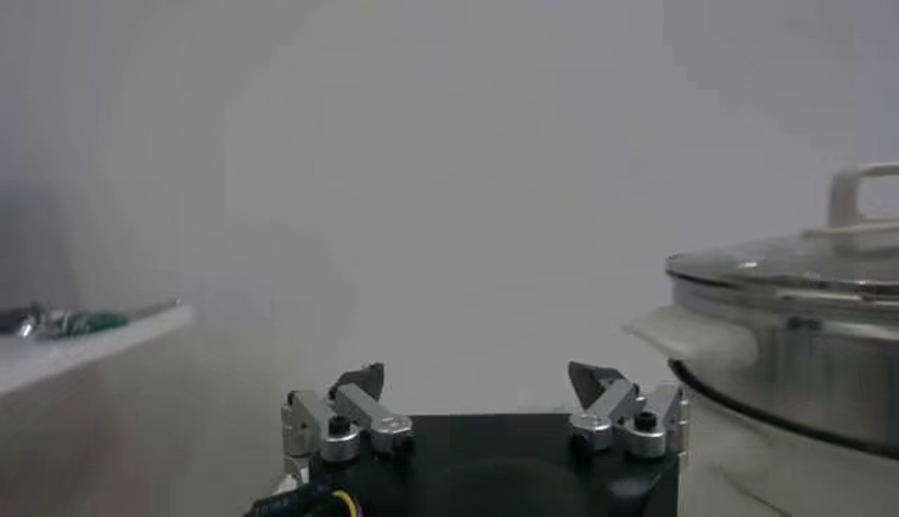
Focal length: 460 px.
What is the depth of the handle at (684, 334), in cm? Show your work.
True size ≈ 7.7 cm
Opposite edges: (637, 319), (755, 358)
Size in pixels = √((755 − 637)² + (358 − 319)²) = 124 px
Depth = focal length × true size / size in pixels = 460 × 7.7 / 124 = 28.6 cm
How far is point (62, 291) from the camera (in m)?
0.651
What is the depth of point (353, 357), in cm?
64.6
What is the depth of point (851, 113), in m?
0.590
